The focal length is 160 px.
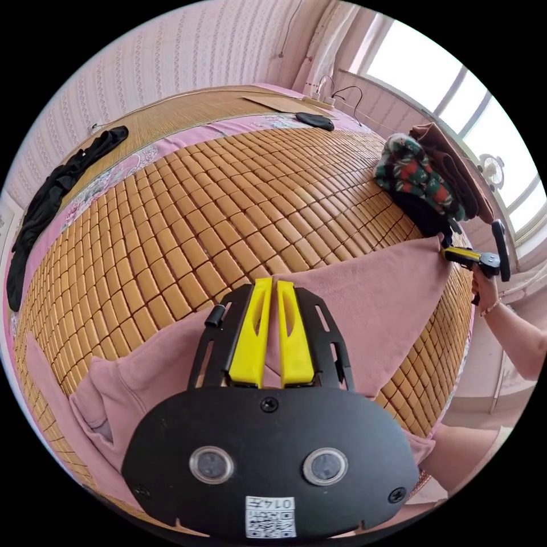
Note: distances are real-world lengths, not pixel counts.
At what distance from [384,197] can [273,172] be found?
0.280 m

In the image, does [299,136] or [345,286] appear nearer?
[345,286]

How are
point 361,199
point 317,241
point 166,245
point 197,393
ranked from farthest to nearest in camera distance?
point 361,199 > point 317,241 > point 166,245 > point 197,393

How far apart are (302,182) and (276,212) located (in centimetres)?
10.2

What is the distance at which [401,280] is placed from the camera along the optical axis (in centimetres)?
23.0

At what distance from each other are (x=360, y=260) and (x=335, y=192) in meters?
0.146

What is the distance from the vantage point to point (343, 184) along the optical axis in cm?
28.3

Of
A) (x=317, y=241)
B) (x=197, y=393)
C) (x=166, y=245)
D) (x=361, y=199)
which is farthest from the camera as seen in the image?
(x=361, y=199)

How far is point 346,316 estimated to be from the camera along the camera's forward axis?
196mm

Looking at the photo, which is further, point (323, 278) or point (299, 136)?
point (299, 136)

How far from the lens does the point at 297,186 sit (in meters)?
0.251

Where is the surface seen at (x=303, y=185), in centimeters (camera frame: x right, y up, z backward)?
(5.2, 16.8, -25.6)

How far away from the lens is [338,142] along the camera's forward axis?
0.375 m

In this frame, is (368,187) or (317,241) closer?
(317,241)

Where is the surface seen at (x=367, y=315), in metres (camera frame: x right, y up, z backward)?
(0.131, -0.050, -0.201)

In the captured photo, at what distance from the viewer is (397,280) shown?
22.7 centimetres

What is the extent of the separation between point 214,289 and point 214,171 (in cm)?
21.0

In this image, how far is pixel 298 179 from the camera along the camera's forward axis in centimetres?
25.9

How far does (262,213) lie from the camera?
0.712 ft

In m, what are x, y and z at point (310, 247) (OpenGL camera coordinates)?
(0.049, 0.045, -0.214)

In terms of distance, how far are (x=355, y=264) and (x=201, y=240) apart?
0.213m

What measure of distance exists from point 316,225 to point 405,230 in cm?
24.6

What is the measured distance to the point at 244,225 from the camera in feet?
0.672
